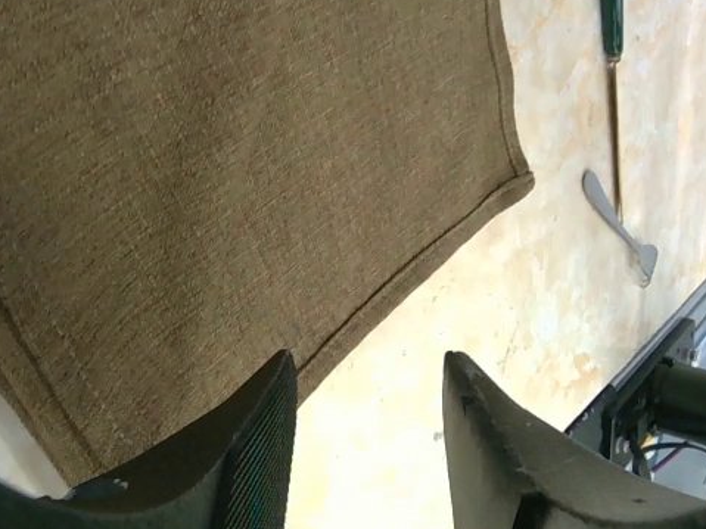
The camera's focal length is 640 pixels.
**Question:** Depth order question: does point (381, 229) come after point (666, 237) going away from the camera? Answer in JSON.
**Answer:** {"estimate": false}

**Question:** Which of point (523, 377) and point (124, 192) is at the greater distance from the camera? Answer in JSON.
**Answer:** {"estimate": "point (523, 377)"}

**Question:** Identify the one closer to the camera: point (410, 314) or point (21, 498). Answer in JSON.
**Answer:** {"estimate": "point (21, 498)"}

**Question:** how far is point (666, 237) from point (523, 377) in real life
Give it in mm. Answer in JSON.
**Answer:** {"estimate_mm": 238}

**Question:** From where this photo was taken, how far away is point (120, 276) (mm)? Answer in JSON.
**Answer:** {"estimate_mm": 167}

